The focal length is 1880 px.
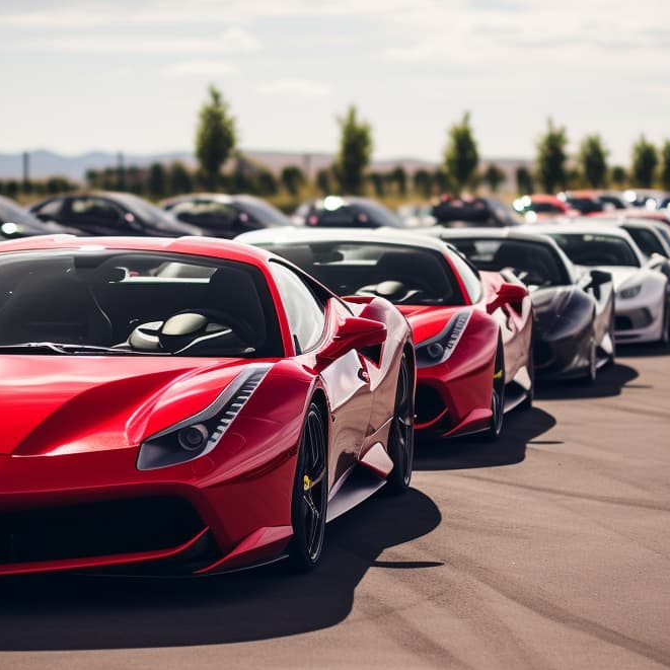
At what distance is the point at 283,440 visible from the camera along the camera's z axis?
6.52 m

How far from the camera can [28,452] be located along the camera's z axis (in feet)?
19.7

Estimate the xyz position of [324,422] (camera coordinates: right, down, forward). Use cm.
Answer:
(-4, 33, 716)

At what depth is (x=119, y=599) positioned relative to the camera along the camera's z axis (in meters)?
6.33

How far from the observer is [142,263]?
7680mm

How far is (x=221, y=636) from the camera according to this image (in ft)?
19.2

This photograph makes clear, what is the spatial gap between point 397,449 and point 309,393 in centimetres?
199

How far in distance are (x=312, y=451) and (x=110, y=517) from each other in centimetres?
111

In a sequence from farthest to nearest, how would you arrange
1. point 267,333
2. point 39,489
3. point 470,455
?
1. point 470,455
2. point 267,333
3. point 39,489

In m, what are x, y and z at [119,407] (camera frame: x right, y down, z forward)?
(-0.72, 0.24, 6.27)

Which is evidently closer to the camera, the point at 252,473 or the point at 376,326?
the point at 252,473

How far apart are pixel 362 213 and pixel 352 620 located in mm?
34828

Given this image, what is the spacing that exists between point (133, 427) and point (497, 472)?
3.90 m

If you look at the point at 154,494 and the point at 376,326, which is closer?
the point at 154,494

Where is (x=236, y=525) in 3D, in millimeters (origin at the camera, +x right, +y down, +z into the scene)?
(-329, 637, 6262)

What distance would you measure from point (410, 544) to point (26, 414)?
201cm

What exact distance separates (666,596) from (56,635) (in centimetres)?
219

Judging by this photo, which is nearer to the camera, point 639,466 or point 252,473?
point 252,473

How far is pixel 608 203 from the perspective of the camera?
5498cm

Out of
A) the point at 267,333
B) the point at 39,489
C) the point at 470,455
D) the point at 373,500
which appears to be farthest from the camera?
the point at 470,455

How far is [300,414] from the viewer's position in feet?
22.0

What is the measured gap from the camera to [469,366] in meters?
10.6

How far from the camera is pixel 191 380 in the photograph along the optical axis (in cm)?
652
